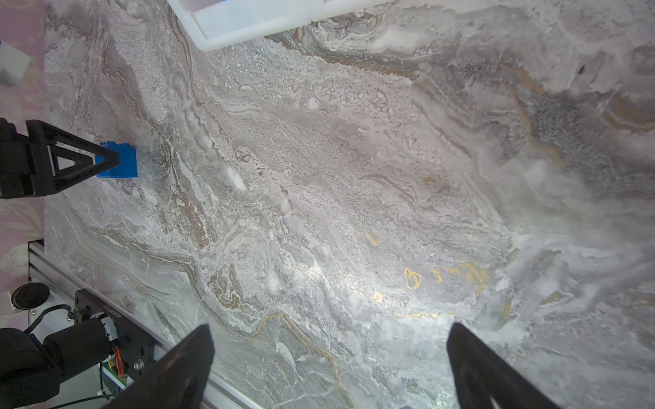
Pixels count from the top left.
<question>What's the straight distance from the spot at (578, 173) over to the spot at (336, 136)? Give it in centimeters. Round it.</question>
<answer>~17 cm</answer>
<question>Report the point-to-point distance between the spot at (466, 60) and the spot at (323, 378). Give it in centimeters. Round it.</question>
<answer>~28 cm</answer>
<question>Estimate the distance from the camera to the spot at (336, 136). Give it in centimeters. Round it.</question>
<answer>~21 cm</answer>
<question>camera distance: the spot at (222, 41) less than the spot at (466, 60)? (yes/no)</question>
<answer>no</answer>
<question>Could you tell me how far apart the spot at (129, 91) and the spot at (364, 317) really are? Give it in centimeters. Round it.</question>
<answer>~40 cm</answer>
